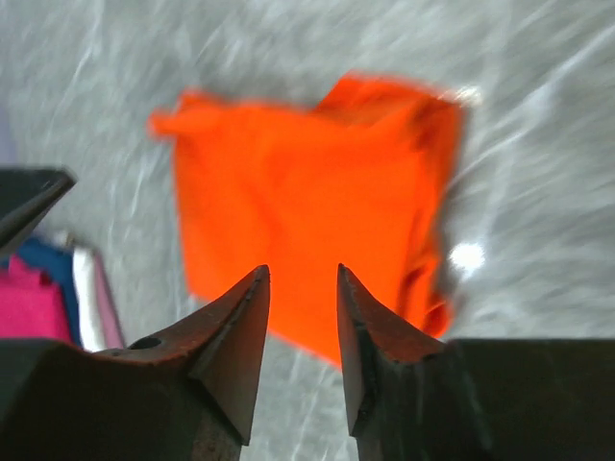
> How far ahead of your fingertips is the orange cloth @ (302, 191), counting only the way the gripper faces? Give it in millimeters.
Around 111 mm forward.
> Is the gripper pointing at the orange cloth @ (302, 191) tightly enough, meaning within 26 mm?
Nope.
